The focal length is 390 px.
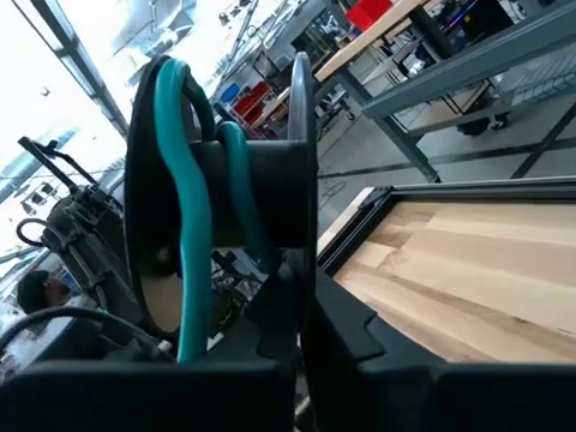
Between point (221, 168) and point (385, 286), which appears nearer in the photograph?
point (221, 168)

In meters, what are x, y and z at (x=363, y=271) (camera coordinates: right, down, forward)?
(0.120, 0.090, 0.640)

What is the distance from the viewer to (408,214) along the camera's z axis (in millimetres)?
669

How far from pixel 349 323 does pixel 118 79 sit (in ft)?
17.11

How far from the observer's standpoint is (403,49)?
6.128 ft

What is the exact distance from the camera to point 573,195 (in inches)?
16.48

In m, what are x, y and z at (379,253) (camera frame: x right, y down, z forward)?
(0.148, 0.061, 0.644)

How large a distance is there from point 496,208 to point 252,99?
16.675 ft

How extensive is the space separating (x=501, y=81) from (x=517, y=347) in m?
1.58

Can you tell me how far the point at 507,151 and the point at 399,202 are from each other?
177.7 cm

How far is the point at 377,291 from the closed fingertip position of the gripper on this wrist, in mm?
482

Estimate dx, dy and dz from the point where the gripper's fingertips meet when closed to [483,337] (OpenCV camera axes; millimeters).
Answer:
(180, 97, 269)

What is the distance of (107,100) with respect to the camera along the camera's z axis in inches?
177.57

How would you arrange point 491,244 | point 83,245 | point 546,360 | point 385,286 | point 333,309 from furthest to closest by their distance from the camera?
point 385,286 > point 491,244 > point 83,245 > point 546,360 > point 333,309

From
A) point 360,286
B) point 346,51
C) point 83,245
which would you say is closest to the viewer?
point 83,245

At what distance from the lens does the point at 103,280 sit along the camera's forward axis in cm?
37.5

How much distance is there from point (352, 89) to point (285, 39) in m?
3.31

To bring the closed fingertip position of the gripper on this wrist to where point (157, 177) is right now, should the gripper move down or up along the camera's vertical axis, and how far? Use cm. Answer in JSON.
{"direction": "up", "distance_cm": 2.8}

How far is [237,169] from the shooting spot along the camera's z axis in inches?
3.91

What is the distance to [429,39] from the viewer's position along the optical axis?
1979 mm

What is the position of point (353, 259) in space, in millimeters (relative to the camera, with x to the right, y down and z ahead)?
(114, 77, 697)

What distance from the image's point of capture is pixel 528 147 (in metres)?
2.05

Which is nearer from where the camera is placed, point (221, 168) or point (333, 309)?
point (333, 309)

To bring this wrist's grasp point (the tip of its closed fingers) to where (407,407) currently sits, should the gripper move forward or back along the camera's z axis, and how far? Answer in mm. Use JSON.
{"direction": "back", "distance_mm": 64}

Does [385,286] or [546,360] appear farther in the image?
[385,286]

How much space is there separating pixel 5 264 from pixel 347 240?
5.12 meters

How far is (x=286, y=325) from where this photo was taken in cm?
6.8
